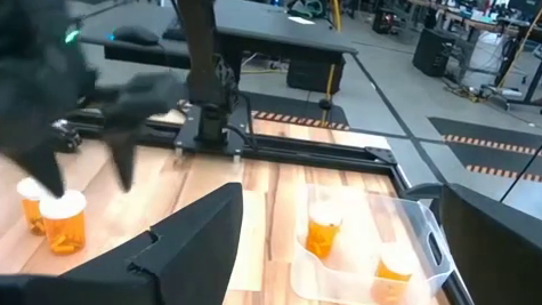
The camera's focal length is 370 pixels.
* **remaining TCP advance to the white cap at (58, 209):** 26.7 centimeters
* **lateral move to align with the white cap at (58, 209):** 30.2 centimeters left
* **the white cap at (58, 209) vertical alignment error from the gripper axis, hand camera:** 17.4 centimeters down
